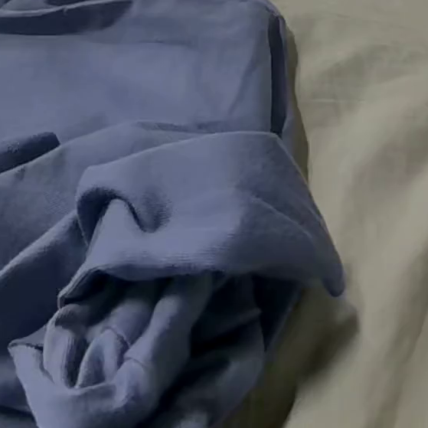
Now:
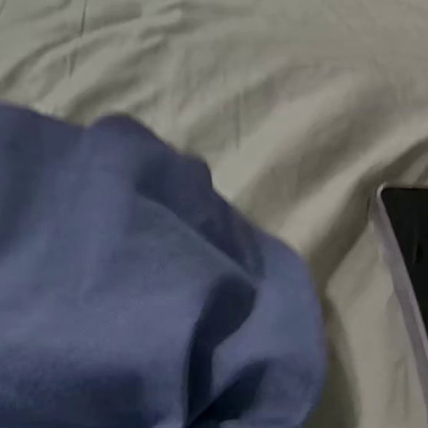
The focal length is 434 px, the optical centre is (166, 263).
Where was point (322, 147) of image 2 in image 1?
[420, 129]
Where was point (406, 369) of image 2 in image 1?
out of view
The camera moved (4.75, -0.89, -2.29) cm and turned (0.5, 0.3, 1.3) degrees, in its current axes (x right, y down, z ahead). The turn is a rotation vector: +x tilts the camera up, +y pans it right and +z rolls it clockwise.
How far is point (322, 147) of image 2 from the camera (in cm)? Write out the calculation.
Match in image 1: (420, 129)
Lens distortion: too large to triangulate
Estimated depth ≈ 22.6 cm
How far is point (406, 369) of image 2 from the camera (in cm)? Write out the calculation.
Match in image 1: out of view, so can't triangulate
Estimated depth ≈ 15.9 cm
